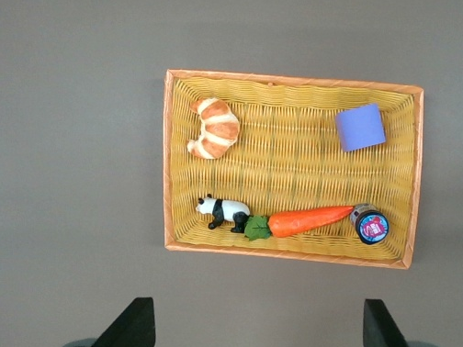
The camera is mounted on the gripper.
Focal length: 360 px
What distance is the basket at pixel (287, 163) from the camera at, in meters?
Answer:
0.607 m
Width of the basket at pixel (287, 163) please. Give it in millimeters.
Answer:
277 mm
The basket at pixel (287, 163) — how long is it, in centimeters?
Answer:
39.6 cm
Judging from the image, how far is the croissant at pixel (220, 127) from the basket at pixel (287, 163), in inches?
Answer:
5.1 in
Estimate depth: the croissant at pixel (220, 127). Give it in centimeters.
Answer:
55.7 cm
